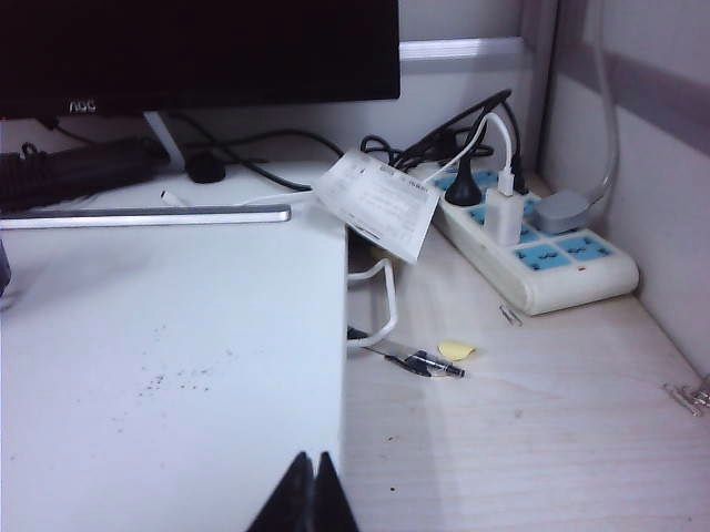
If the monitor seen at (74, 55) is dragged toward the power strip seen at (548, 272), which side of the monitor seen at (74, 55) trails, right or left?
a: left b: right

a

To find the power strip seen at (548, 272) in the image after spotting the monitor seen at (74, 55), should I look right or left?
a: left b: right

b

